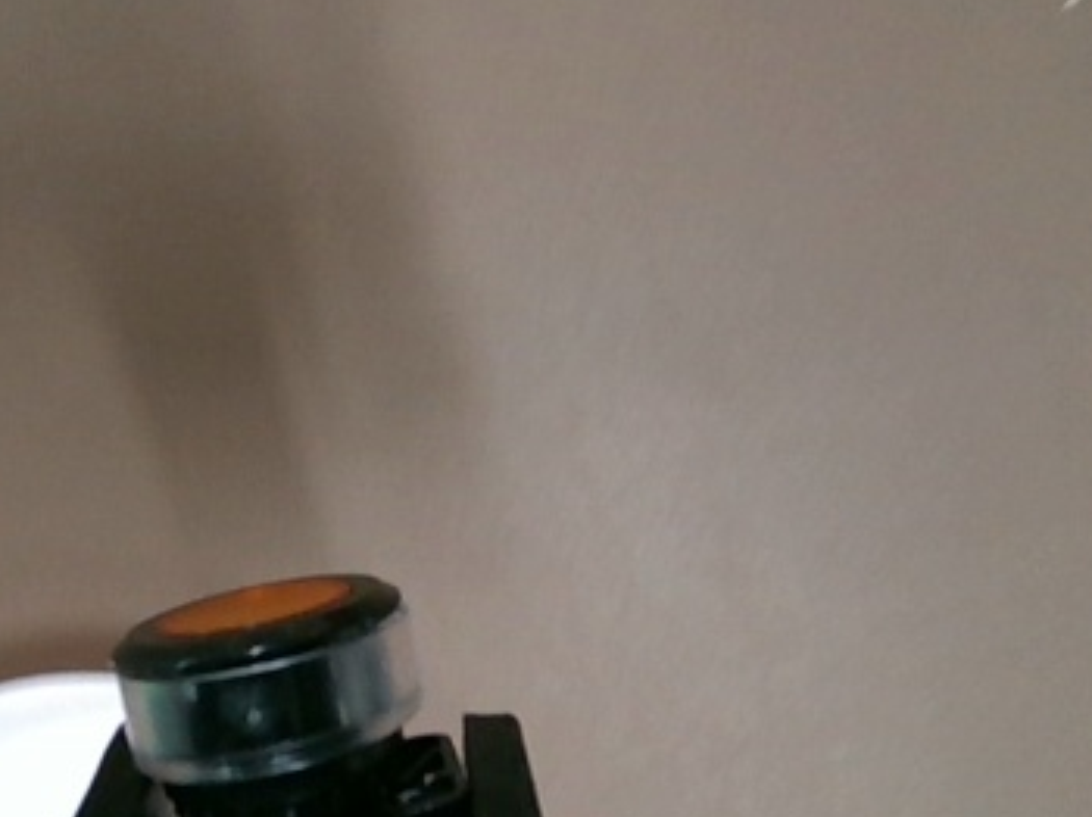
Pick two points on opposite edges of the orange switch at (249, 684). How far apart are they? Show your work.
Actual span ≈ 3.2 cm
Endpoints: (127, 712), (413, 647)
Span in pixels = √((413 − 127)² + (712 − 647)²) = 293 px
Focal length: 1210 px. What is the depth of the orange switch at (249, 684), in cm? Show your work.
Depth = focal length × actual span ÷ span in pixels = 1210 × 3.2 ÷ 293 = 13.2 cm
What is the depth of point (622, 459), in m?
0.310
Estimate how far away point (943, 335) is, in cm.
30.5
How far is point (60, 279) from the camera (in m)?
0.311
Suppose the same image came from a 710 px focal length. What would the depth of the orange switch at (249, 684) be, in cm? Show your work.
Depth = focal length × actual span ÷ span in pixels = 710 × 3.2 ÷ 293 = 7.8 cm
